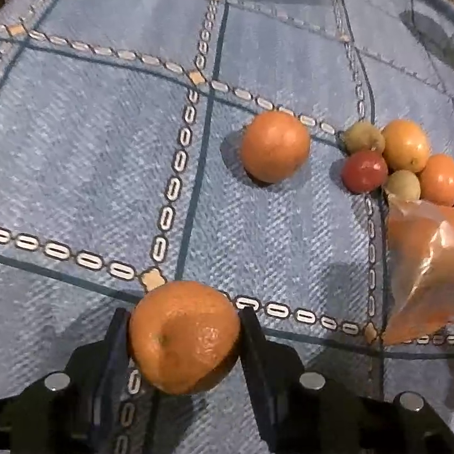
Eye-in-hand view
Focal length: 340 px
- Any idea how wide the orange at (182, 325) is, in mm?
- Roughly 36 mm.
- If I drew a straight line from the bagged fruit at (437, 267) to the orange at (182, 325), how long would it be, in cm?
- Approximately 14.5 cm.
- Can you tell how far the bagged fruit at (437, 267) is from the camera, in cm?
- It's roughly 14.7 cm from the lens.
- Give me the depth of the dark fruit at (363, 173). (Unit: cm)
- Looks like 18.4 cm.
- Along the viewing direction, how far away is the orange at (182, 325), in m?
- Around 0.102 m.
